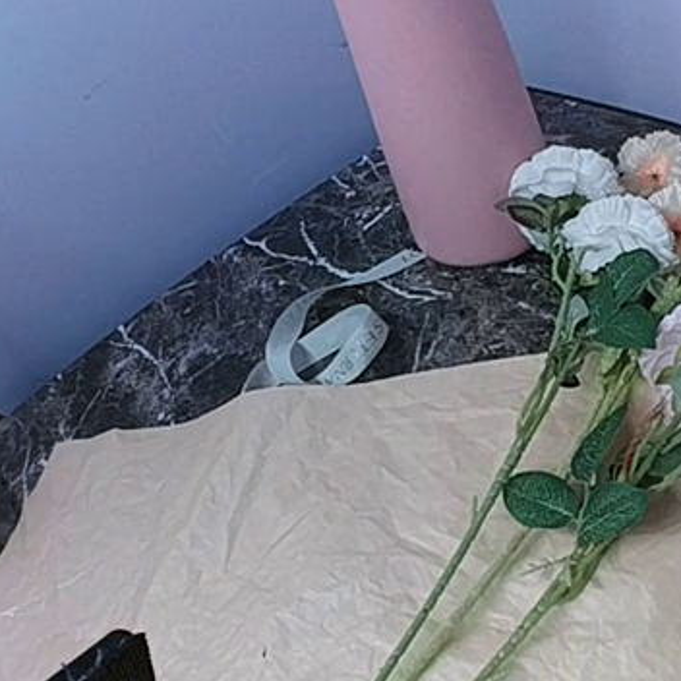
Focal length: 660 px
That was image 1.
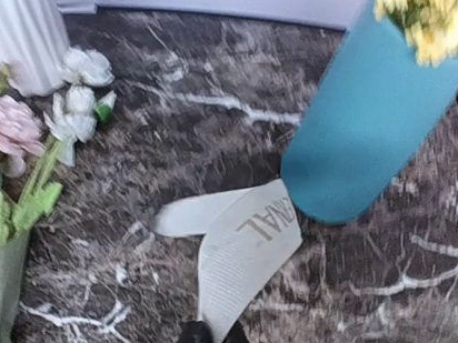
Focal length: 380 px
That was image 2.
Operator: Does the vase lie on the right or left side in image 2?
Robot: right
